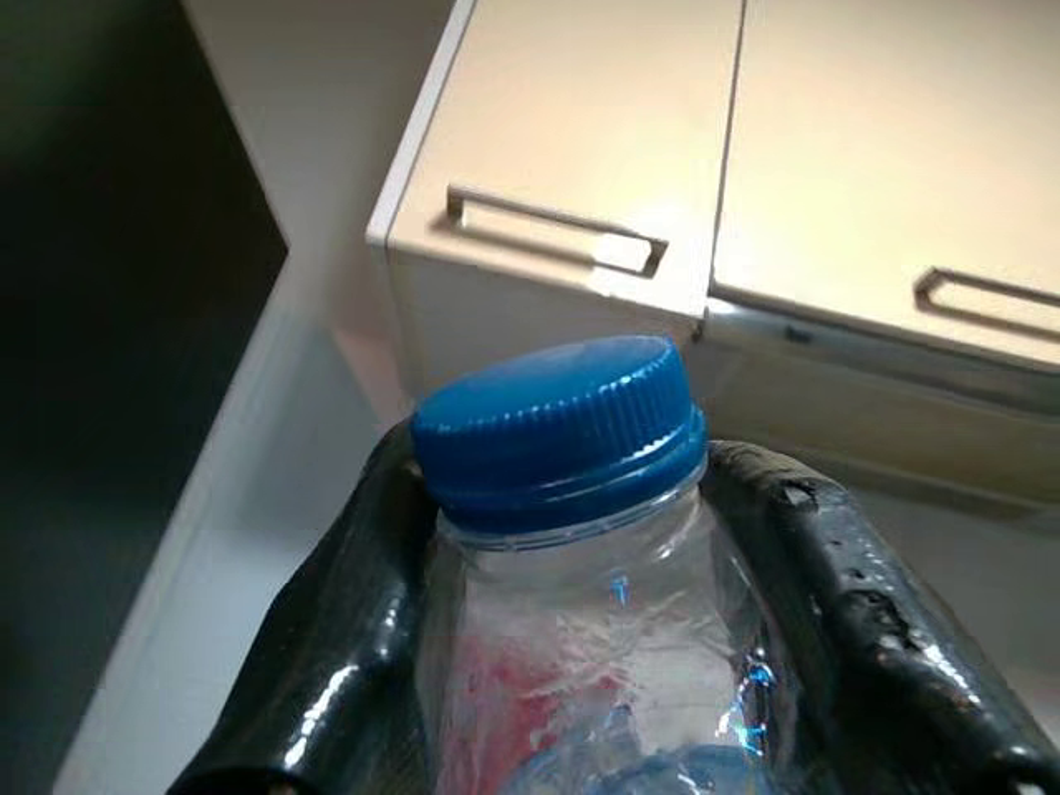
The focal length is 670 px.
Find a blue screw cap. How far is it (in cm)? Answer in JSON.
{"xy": [555, 431], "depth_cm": 6.3}
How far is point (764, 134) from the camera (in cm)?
61.4
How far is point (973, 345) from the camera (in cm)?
54.2
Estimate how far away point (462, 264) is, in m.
0.550
